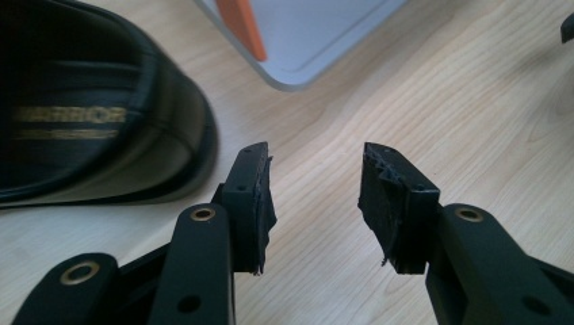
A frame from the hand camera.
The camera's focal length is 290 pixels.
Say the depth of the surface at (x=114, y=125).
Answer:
14.9 cm.
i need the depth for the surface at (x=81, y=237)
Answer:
17.3 cm.
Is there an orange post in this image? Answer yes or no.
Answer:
Yes.
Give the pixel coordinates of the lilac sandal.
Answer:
I don't see the lilac sandal anywhere in the frame.
